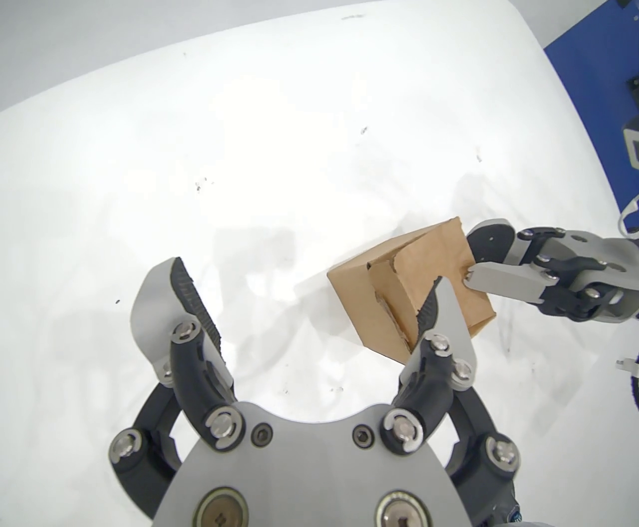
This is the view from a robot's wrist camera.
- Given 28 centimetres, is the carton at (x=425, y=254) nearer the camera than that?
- Yes.
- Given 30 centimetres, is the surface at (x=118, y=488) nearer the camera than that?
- Yes.
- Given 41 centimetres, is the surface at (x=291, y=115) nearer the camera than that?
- Yes.
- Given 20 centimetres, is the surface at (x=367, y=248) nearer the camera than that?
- No.
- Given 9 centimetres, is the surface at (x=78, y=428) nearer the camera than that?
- No.
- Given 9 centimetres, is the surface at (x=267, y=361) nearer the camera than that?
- No.
